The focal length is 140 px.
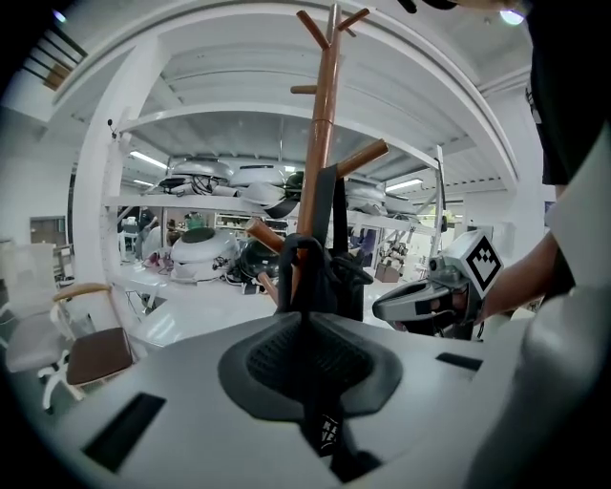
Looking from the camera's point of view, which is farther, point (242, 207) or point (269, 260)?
point (269, 260)

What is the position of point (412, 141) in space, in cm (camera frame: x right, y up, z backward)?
(171.7, 166.7, -175.1)

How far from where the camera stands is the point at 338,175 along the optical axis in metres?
0.146

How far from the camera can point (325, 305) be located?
126 millimetres

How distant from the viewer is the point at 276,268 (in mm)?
753

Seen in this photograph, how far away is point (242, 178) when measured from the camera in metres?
0.612

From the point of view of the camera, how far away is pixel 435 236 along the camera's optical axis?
2.376 ft

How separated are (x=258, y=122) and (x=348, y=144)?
20.06 inches

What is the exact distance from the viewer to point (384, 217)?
0.632m

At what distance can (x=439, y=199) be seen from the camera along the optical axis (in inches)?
28.08

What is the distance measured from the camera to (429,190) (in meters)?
3.135

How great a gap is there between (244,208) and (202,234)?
0.400 meters

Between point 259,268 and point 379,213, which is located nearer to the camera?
point 379,213

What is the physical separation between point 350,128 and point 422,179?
3229 mm

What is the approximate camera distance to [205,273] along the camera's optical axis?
2.095 feet

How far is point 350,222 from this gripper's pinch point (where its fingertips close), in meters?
0.540

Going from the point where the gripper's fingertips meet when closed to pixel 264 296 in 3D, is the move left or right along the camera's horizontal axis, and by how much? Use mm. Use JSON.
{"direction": "left", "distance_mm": 213}

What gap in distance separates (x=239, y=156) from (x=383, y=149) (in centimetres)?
127.0

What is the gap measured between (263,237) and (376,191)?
825mm

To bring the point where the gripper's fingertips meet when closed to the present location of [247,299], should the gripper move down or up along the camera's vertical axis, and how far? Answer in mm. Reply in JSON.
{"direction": "down", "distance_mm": 203}

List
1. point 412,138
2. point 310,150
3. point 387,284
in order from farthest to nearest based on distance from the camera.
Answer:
point 412,138, point 387,284, point 310,150

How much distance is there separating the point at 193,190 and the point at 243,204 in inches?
9.25

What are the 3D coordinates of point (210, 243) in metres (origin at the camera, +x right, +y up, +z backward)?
(-0.514, 0.004, -0.681)

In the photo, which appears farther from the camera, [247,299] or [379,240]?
[379,240]

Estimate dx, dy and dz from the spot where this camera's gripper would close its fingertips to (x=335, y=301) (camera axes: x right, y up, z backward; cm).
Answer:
(1.8, 0.0, -1.8)

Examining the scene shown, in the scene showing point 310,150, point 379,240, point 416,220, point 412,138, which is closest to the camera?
point 310,150

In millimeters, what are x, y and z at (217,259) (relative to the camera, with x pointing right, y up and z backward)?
(-481, -83, -693)
